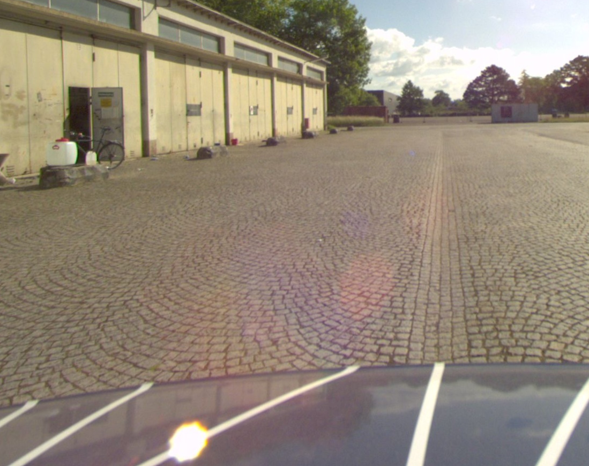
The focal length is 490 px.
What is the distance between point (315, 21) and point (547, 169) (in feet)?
114

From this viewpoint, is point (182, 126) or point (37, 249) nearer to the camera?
point (37, 249)

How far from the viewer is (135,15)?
53.9 ft

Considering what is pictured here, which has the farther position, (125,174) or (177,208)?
(125,174)

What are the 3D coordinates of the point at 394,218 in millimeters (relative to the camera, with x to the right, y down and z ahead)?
(1572, -185, 7696)

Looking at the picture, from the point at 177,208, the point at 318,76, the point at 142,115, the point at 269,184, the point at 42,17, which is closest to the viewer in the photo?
the point at 177,208

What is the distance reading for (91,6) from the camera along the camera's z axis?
14.7m

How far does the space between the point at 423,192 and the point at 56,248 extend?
19.4 feet

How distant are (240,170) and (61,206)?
5.09 metres

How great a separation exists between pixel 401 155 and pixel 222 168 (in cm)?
620

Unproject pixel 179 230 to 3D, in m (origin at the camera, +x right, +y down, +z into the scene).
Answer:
(-1.47, -0.09, 7.73)

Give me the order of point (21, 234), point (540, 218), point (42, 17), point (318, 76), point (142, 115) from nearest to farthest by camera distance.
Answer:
point (540, 218) < point (21, 234) < point (42, 17) < point (142, 115) < point (318, 76)

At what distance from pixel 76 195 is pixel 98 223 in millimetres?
2920

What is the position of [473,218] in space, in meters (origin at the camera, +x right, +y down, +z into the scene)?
(2.85, -0.14, 7.56)

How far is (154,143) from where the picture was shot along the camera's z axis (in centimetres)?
1789

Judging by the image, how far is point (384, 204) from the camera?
8801mm

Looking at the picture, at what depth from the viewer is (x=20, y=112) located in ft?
43.2

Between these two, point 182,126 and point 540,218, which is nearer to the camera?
point 540,218

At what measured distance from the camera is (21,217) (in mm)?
9292

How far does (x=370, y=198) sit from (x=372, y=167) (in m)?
4.88

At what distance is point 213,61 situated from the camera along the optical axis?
2134 cm

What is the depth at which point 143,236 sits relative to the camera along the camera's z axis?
24.4 feet

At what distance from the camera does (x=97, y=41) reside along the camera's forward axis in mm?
15154
